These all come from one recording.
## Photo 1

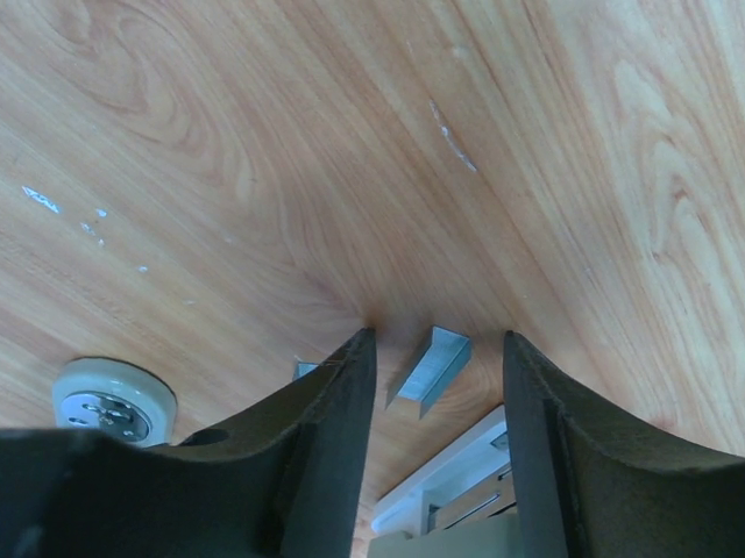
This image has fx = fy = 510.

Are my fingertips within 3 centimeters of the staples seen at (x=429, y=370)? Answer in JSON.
{"value": true}
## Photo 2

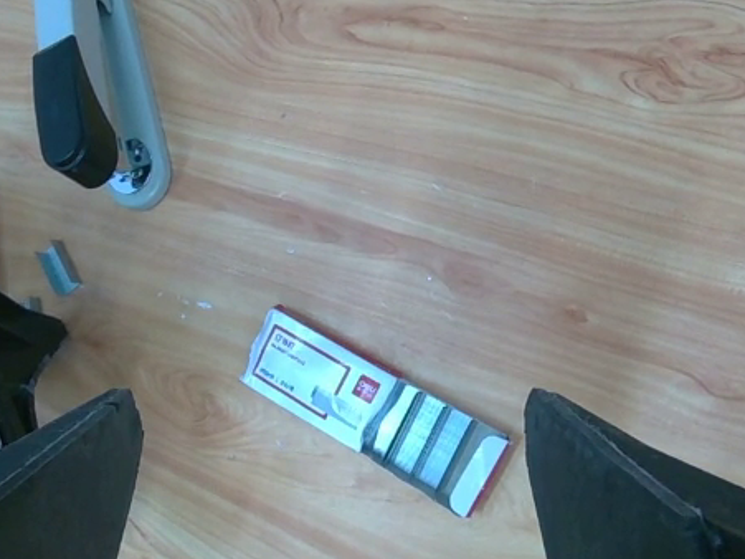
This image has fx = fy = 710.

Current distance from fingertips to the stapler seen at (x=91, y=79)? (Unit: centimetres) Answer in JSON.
{"value_cm": 24.4}
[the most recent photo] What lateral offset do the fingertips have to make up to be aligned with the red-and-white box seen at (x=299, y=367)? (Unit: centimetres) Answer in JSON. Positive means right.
{"right_cm": -0.9}
